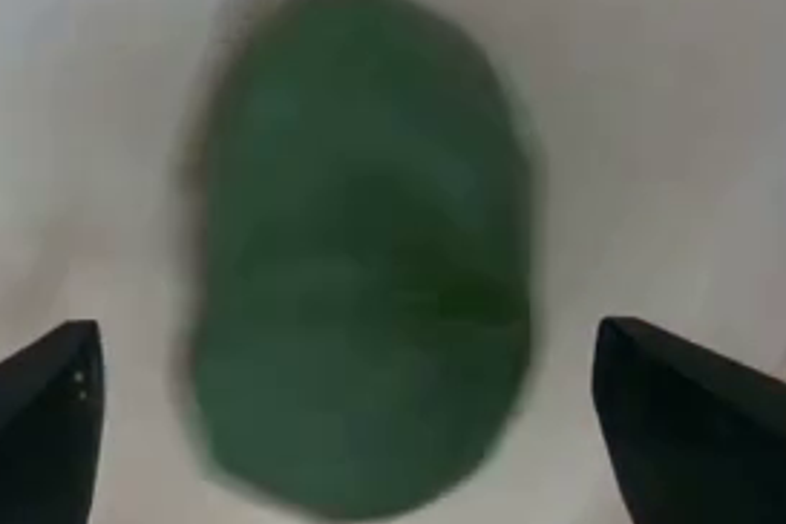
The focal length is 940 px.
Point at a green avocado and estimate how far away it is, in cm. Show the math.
Position in the image: (364, 254)
Endpoints: (200, 250), (531, 250)
Size in pixels = 531 - 200 = 331 px
True size ~ 4.1 cm
Depth = focal length * true size / size in pixels = 940 * 4.1 / 331 = 11.6 cm
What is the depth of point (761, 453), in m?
0.075
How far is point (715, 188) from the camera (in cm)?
14.2
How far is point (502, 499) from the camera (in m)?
0.166
